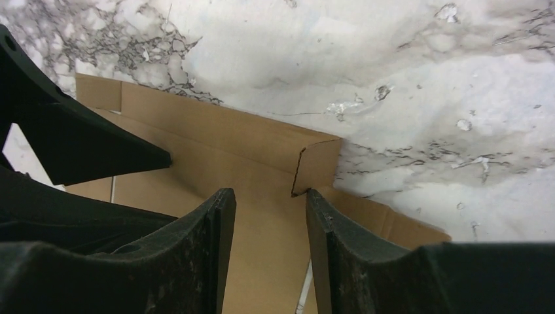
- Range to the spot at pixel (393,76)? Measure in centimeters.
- Roughly 14.7 centimeters.
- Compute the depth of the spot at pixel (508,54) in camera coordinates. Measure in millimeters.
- Roughly 125 millimeters.
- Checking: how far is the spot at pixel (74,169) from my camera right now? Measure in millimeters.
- Roughly 190 millimeters.
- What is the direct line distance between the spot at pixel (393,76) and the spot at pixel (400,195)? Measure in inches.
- Roughly 2.5 inches.
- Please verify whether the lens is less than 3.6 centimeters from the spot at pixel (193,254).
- No.
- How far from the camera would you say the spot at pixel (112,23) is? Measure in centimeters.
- Roughly 24.1 centimeters.
